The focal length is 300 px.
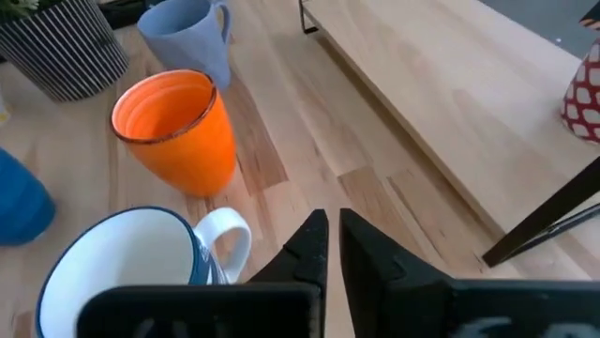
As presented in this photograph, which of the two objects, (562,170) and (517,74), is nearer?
(562,170)

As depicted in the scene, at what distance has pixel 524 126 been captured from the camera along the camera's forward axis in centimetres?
26.3

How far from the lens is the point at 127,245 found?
0.190 meters

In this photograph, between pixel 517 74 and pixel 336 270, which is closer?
pixel 336 270

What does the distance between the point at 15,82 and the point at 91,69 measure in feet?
0.597

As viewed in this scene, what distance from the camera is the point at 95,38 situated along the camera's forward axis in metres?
0.399

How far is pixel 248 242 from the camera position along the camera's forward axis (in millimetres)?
215

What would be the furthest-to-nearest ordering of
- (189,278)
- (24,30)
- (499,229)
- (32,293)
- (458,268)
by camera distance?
(24,30) → (32,293) → (458,268) → (499,229) → (189,278)

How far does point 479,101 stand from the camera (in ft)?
0.938

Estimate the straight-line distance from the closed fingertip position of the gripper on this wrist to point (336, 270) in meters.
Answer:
0.160

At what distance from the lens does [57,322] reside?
0.499 feet

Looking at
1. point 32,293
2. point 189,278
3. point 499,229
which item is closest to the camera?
point 189,278

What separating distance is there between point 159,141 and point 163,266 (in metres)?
0.089

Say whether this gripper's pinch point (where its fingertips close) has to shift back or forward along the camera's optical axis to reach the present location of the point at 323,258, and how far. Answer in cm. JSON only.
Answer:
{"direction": "back", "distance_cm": 4.0}

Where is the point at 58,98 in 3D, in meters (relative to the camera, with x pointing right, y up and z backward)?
(-0.352, 0.103, -0.428)

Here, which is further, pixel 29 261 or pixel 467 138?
pixel 29 261

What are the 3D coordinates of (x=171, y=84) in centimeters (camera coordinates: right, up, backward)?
(-12.2, 7.7, -27.3)

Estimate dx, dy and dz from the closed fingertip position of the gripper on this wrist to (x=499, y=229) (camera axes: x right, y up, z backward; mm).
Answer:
(128, -24, -107)

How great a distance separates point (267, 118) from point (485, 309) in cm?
34.9

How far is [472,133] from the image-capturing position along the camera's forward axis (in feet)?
0.869

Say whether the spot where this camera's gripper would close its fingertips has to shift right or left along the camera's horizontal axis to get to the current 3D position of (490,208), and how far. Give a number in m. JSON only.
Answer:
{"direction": "right", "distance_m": 0.126}

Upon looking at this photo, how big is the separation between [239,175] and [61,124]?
0.918 feet

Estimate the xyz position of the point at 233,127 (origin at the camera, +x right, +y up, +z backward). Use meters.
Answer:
(-0.087, 0.052, -0.366)

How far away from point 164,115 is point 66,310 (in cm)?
17.9

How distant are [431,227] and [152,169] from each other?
0.246m

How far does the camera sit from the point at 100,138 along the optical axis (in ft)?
1.250

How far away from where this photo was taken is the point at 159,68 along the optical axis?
460 mm
